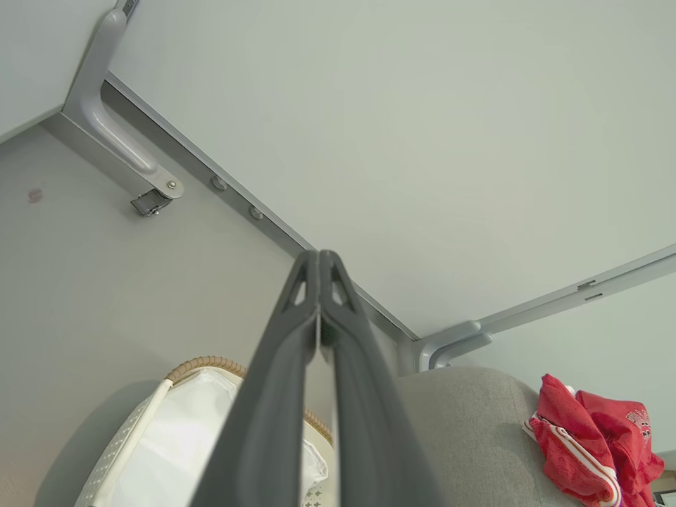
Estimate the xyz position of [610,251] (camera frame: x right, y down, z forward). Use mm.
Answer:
(569, -3, 741)

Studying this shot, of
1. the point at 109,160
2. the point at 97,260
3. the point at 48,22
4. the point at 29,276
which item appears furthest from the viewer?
the point at 109,160

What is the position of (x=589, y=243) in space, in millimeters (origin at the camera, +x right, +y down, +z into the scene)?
(520, -19, 736)

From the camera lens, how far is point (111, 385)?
17.33 inches

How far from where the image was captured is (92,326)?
458 mm

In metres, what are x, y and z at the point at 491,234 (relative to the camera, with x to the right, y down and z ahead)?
(0.323, -0.040, 0.743)

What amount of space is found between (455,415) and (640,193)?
0.529 m

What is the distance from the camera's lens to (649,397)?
1033mm

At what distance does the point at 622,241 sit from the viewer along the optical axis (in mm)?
724

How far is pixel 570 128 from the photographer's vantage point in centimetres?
59.6

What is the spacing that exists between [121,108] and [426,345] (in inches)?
37.25

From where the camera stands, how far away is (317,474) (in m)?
0.468

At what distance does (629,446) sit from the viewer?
0.470 m

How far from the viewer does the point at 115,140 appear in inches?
21.03

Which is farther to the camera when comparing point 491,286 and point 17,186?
point 491,286

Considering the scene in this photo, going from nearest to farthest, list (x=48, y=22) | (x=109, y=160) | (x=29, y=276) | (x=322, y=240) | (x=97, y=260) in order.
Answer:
(x=48, y=22) → (x=29, y=276) → (x=97, y=260) → (x=109, y=160) → (x=322, y=240)

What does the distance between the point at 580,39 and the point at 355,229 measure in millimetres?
477

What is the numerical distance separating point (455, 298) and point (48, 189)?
0.870 meters

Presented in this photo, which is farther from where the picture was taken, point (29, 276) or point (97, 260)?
point (97, 260)

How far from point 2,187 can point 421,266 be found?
2.603ft

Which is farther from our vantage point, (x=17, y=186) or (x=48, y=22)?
(x=17, y=186)

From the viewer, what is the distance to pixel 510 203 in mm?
696

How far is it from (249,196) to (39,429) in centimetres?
53.8
